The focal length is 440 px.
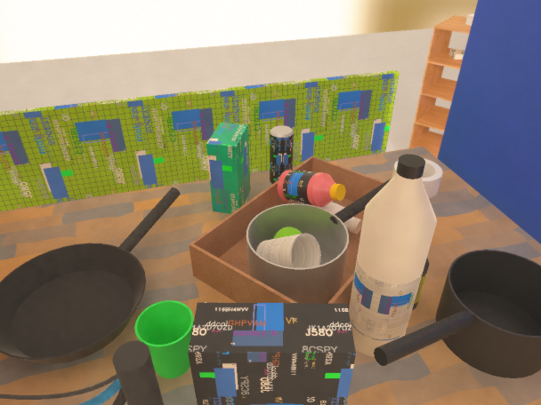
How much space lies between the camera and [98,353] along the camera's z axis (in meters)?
0.65

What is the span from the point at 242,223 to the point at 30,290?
1.249 feet

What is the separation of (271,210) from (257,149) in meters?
0.50

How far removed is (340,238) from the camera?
30.11 inches

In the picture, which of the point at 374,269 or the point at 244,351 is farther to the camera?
the point at 374,269

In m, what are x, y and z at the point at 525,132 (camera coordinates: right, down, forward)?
(0.542, -0.149, 0.927)

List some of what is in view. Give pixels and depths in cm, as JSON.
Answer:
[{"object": "bottle", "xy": [309, 187], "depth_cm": 80.4}, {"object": "cup", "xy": [164, 330], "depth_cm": 64.0}, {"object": "box", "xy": [271, 360], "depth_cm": 40.7}, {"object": "pot", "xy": [498, 302], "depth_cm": 72.7}]

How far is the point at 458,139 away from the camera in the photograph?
1134 mm

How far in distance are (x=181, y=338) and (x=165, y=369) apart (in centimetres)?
6.9

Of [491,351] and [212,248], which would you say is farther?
[212,248]

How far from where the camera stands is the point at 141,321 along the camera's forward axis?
599mm

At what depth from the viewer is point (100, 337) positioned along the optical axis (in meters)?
0.67

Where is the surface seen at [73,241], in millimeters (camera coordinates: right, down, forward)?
(-385, 76, 861)

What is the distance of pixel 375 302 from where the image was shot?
58.4cm

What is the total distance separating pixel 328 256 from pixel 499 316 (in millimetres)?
297

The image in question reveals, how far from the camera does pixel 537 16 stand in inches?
33.57

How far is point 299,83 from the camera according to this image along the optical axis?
1180 millimetres
